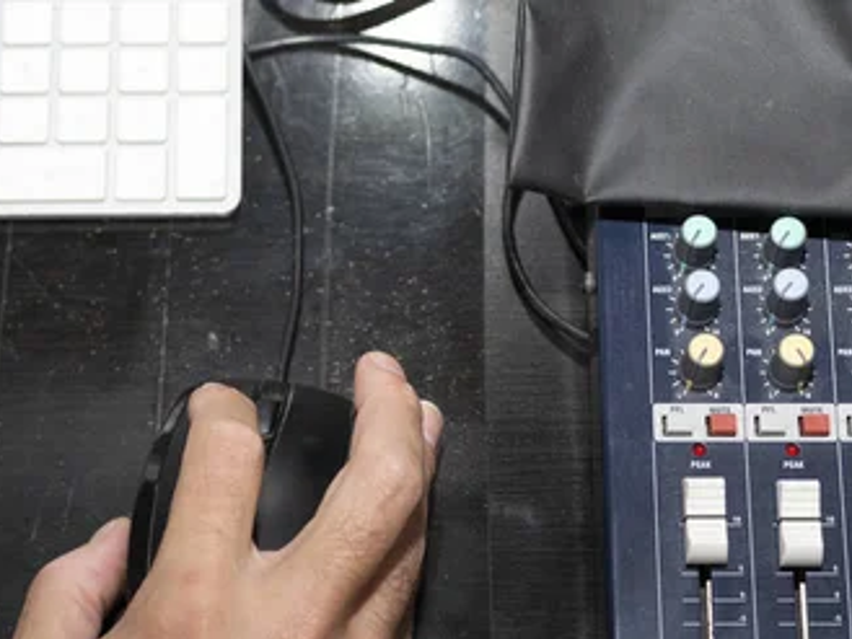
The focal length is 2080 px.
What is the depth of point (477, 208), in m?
0.694
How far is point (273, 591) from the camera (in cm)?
57.7
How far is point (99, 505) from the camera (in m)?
0.662
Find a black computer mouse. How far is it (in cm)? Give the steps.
Position in the image: (283, 479)
Opposite edges: (133, 529), (353, 415)
Span in the image = sqrt((353 - 133)^2 + (529 - 415)^2) = 248 px
Physical span: about 7.3 cm
Depth = focal length * physical span / span in the image = 2080 * 7.3 / 248 = 61.2 cm
